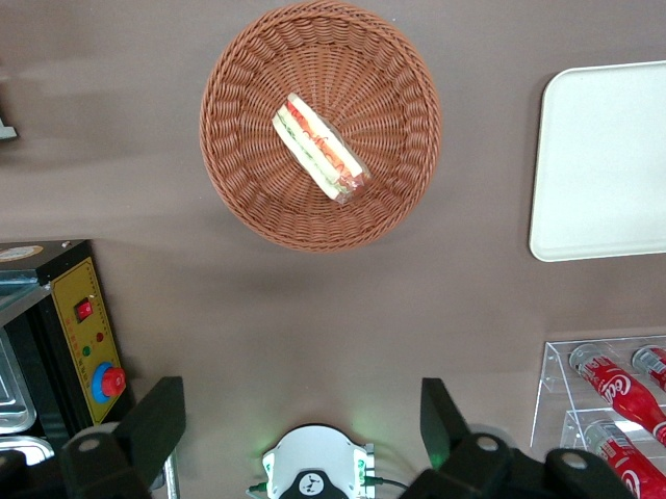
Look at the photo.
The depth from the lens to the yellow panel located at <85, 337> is 559 mm.
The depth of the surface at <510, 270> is 618 mm.
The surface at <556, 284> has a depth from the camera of 627 mm.
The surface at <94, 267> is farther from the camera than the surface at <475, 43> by 97 mm.
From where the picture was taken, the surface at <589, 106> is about 533 mm away.
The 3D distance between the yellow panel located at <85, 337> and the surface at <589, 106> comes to 754 mm.
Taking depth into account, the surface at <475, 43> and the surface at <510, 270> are 326 mm apart.
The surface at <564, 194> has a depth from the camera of 575 mm.
